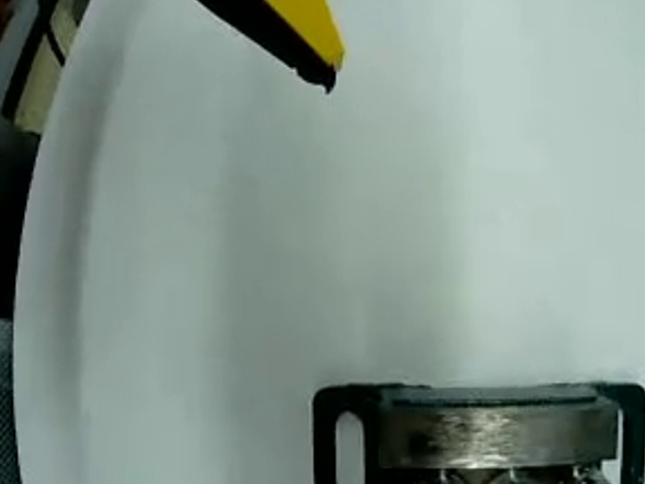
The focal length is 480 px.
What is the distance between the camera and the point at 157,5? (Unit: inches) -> 9.9
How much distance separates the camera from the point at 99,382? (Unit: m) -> 0.207
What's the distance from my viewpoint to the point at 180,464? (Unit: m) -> 0.190
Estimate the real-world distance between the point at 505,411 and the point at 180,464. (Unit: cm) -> 14.3
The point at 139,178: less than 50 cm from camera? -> yes
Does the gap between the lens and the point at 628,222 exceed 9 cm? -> yes
